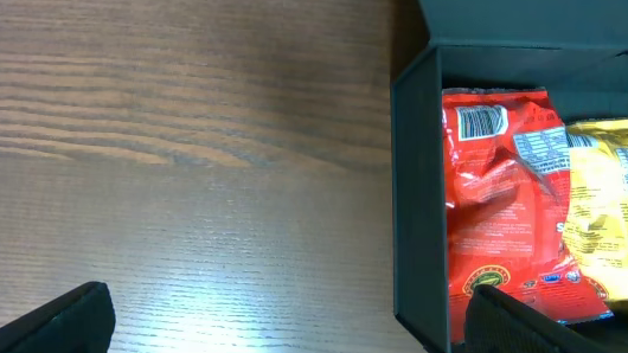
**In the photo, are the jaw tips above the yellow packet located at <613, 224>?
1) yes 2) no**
2

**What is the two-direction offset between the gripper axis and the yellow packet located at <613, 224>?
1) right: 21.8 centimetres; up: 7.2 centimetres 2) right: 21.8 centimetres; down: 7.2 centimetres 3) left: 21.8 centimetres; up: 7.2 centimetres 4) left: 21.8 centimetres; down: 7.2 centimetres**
2

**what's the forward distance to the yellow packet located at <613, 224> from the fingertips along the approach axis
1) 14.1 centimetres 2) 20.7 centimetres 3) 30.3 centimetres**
1

